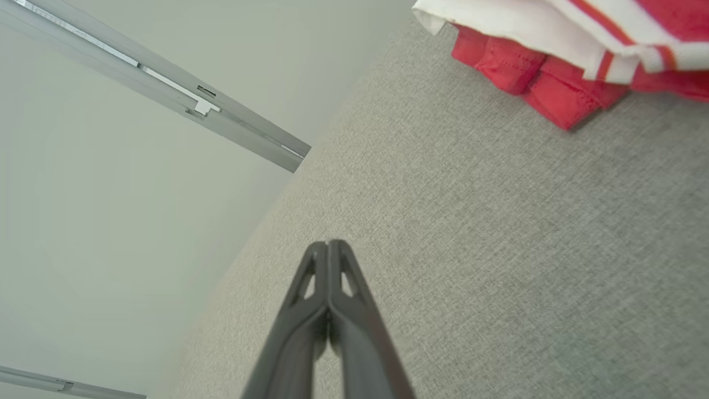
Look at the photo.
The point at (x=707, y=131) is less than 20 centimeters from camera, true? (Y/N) Y
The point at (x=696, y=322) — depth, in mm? 114 millimeters
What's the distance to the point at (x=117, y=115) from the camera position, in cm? 58.7 centimeters
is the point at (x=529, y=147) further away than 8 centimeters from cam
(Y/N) Y
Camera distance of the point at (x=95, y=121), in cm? 58.2 centimeters
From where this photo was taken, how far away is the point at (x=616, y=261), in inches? 5.4 inches
